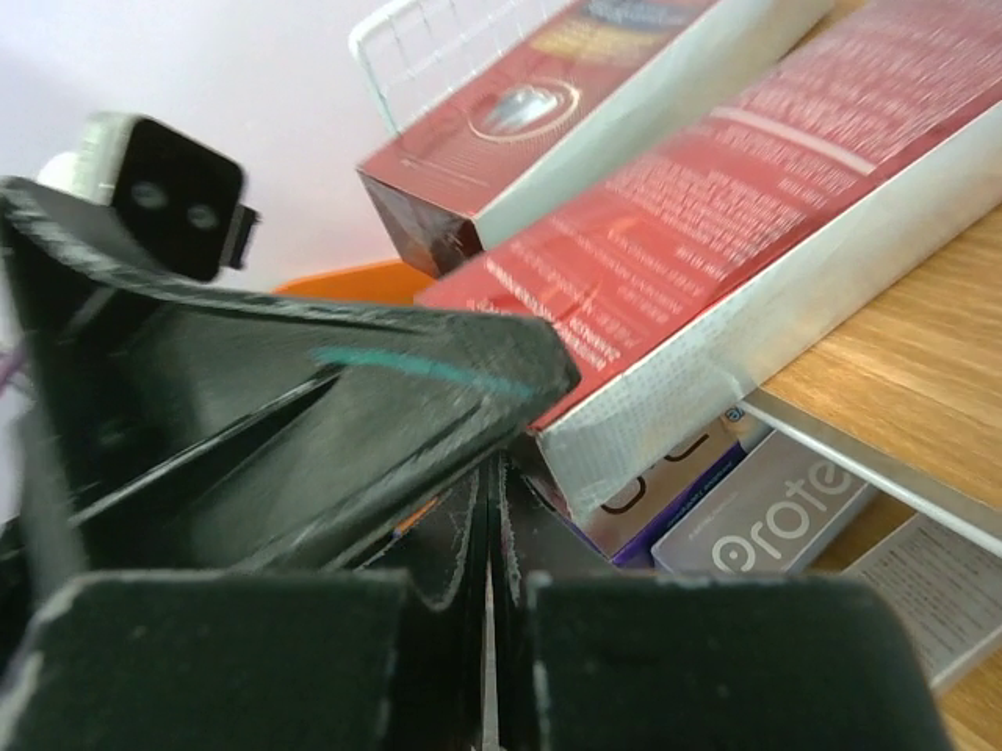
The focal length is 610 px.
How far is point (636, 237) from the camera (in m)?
0.146
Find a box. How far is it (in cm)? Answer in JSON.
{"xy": [700, 266], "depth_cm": 13.3}
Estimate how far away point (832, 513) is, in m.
0.249
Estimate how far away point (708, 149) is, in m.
0.159
